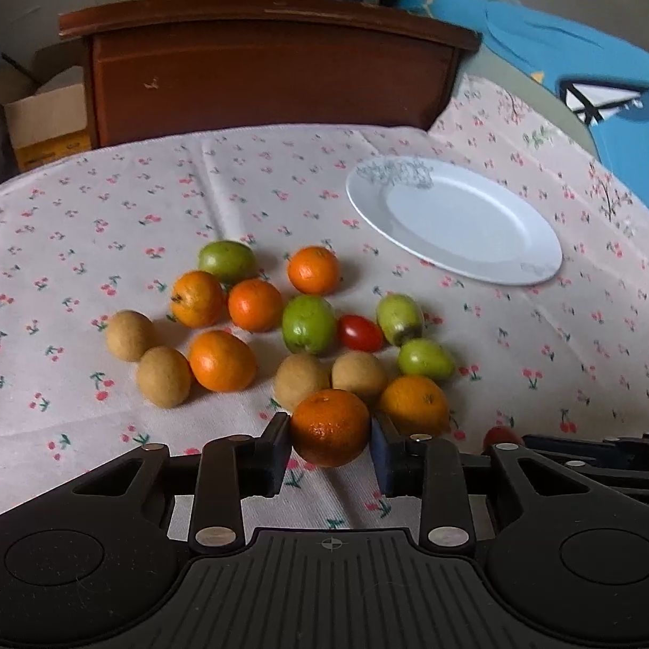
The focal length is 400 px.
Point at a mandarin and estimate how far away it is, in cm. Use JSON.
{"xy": [329, 426], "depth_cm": 13.4}
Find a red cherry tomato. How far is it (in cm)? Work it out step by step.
Position in the image: (359, 332)
Edge pixels: (338, 329), (384, 337)
Span in the image = √((384 − 338)² + (337 − 329)²) = 47 px
Actual span ≈ 2.5 cm
Depth = focal length × actual span ÷ span in the image = 400 × 2.5 ÷ 47 = 21.3 cm
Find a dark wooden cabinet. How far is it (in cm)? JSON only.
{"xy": [268, 68], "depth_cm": 36.1}
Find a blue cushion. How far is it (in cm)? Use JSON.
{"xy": [598, 90], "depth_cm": 28.1}
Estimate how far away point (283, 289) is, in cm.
24.3
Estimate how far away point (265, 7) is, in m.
0.293
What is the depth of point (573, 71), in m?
0.297
